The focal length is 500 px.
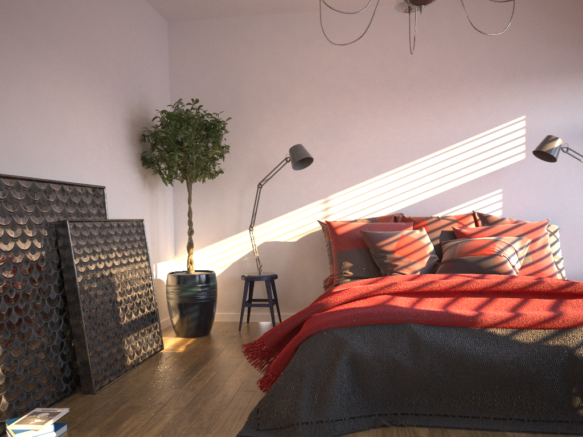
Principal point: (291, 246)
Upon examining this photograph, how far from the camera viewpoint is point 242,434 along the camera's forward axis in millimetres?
2316

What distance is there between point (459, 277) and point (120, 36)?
3.09 metres

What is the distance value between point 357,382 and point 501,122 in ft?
10.3

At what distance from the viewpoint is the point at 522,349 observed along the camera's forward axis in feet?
7.75

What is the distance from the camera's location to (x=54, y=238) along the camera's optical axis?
113 inches

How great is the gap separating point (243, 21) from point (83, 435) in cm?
388

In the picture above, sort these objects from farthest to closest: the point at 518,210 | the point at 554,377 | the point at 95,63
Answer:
the point at 518,210, the point at 95,63, the point at 554,377

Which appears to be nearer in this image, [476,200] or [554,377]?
[554,377]

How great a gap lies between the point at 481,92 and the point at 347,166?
4.42 ft

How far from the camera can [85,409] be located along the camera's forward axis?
2690 millimetres

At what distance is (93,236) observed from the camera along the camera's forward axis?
10.3ft

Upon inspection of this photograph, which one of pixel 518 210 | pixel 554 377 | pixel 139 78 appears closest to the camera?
pixel 554 377

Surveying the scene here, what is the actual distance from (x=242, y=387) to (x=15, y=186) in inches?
65.2

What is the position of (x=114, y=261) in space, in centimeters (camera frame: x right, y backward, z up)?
(-118, -336, -10)

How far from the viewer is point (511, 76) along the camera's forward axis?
4.46 meters

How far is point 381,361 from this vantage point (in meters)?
2.40

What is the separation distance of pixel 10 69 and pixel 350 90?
289cm

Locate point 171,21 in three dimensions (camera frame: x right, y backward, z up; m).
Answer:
(-1.15, -4.86, 2.16)

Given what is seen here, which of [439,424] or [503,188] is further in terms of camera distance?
[503,188]

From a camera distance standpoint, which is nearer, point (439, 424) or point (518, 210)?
point (439, 424)

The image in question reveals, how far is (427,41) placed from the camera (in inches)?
179

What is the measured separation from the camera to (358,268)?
13.0 ft

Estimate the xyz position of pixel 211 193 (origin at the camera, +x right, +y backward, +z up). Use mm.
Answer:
(-777, -4900, 516)
